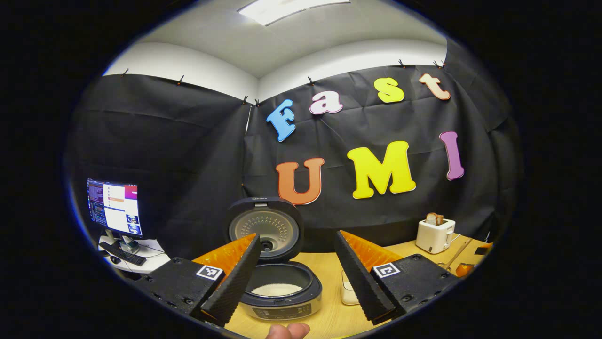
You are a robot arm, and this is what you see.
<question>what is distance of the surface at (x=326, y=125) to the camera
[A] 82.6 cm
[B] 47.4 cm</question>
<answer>[A] 82.6 cm</answer>
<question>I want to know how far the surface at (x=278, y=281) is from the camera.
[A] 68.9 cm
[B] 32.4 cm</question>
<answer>[B] 32.4 cm</answer>
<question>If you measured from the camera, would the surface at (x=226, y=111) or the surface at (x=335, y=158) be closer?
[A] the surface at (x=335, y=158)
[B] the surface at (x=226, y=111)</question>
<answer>[A] the surface at (x=335, y=158)</answer>
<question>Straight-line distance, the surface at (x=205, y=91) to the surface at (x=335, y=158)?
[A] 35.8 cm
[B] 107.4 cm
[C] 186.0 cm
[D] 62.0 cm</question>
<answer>[B] 107.4 cm</answer>
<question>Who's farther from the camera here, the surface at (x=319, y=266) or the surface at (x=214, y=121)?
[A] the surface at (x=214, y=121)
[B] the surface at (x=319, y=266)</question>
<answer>[A] the surface at (x=214, y=121)</answer>
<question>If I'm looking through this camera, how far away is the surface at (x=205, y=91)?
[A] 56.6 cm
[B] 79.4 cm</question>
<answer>[B] 79.4 cm</answer>
